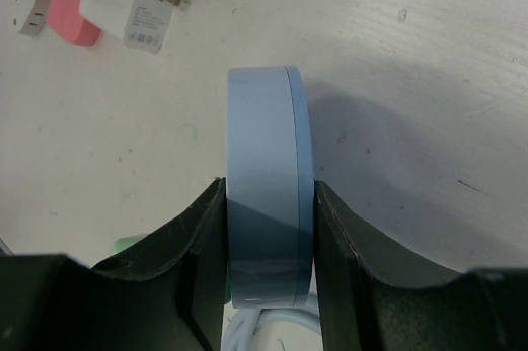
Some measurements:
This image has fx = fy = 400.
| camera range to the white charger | 242 mm. |
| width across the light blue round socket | 27 mm. |
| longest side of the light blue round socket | 88 mm. |
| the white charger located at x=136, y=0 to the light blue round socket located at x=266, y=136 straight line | 165 mm. |
